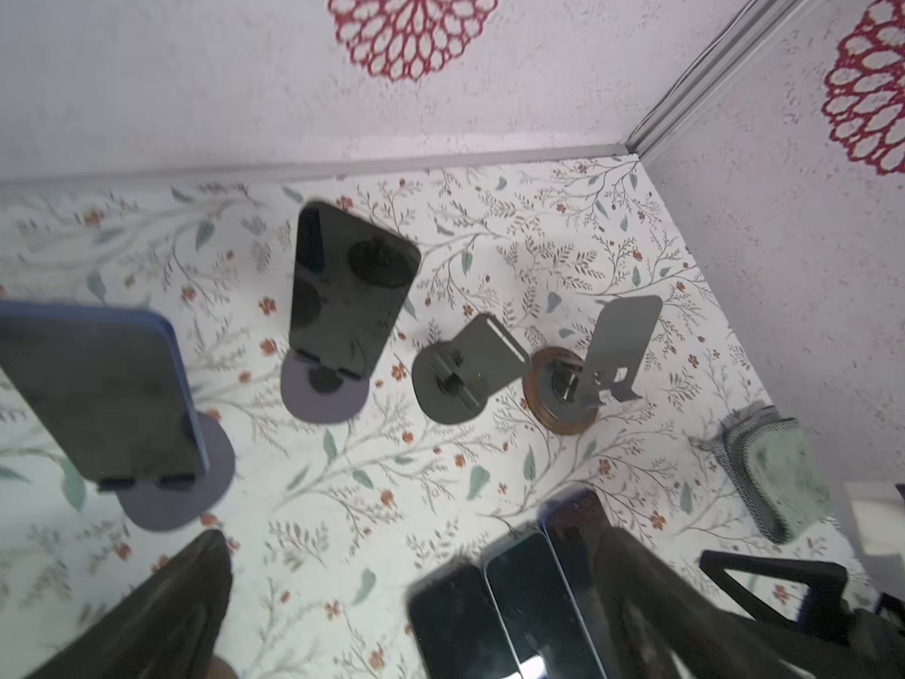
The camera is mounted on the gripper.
1. To place a caption next to the dark phone at (553, 648) inside the gap between the dark phone at (553, 648) and the gripper, should it sit to the right or left of the dark phone at (553, 648)? Return JSON.
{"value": "left"}
2. In a sideways sweep starting at the far left edge of the camera view, does the gripper line up with the dark phone at (553, 648) after or before its current spot? Return JSON.
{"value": "after"}
